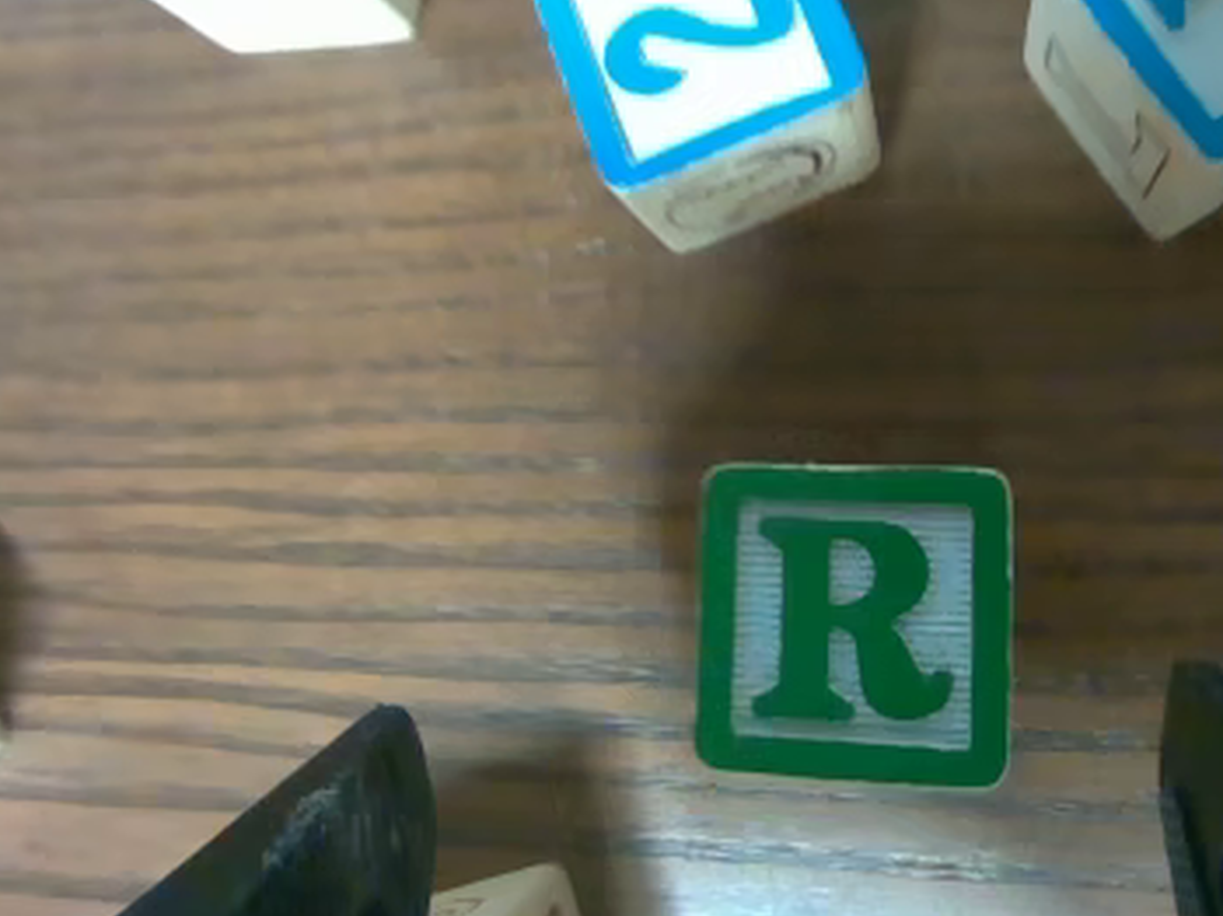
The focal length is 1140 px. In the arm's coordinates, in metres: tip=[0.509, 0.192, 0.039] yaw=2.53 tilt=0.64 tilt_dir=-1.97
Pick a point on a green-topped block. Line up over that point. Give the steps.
Green-topped block: pixel (854, 554)
Spot straight below the gripper: (780, 770)
Offset right in the image ~ 0.008 m
Offset up in the image ~ 0.020 m
Image right, in the arm's axes = (cos(yaw), sin(yaw)) = (cos(2.53), sin(2.53)) = (-0.819, 0.574)
Image up, in the arm's axes = (-sin(yaw), cos(yaw)) = (-0.574, -0.819)
Move = offset right * image right + offset up * image up = 0.008 * (-0.819, 0.574) + 0.020 * (-0.574, -0.819) = (-0.018, -0.012) m
Goal = tip + move = (0.509, 0.192) + (-0.018, -0.012) = (0.491, 0.180) m
Length of the move = sqrt((-0.018)**2 + (-0.012)**2) = 0.022 m
Lined up already (within 0.02 m)? 0.022 >= 0.02, so no
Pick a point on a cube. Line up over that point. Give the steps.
Cube: pixel (690, 8)
Spot straight below the gripper: (780, 770)
Offset right in the image ~ -0.010 m
Offset up in the image ~ 0.076 m
Image right, in the arm's axes = (cos(yaw), sin(yaw)) = (cos(2.53), sin(2.53)) = (-0.819, 0.574)
Image up, in the arm's axes = (-sin(yaw), cos(yaw)) = (-0.574, -0.819)
Move = offset right * image right + offset up * image up = -0.010 * (-0.819, 0.574) + 0.076 * (-0.574, -0.819) = (-0.035, -0.068) m
Goal = tip + move = (0.509, 0.192) + (-0.035, -0.068) = (0.474, 0.124) m
Length of the move = sqrt((-0.035)**2 + (-0.068)**2) = 0.076 m
Lined up already (within 0.02 m)? 0.076 >= 0.02, so no
